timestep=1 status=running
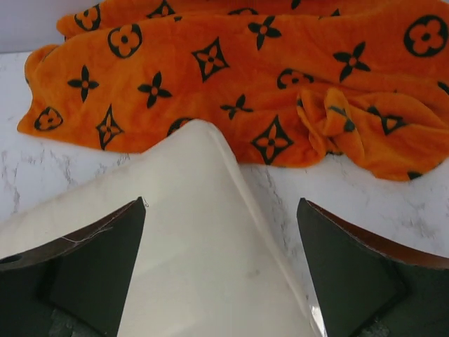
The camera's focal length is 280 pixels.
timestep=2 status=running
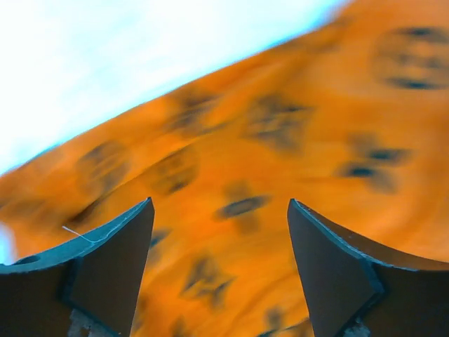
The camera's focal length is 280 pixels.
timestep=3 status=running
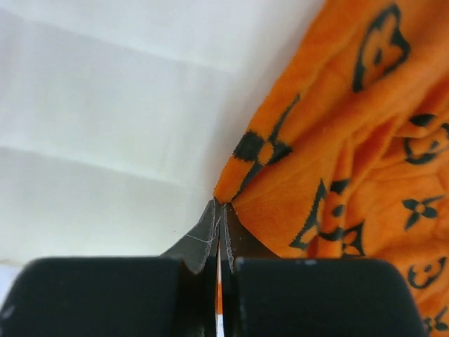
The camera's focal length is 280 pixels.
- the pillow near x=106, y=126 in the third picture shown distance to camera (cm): 15.3
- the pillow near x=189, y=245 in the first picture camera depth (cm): 28.7
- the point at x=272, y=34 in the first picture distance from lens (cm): 40.6
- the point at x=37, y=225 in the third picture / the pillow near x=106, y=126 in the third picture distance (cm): 7.9
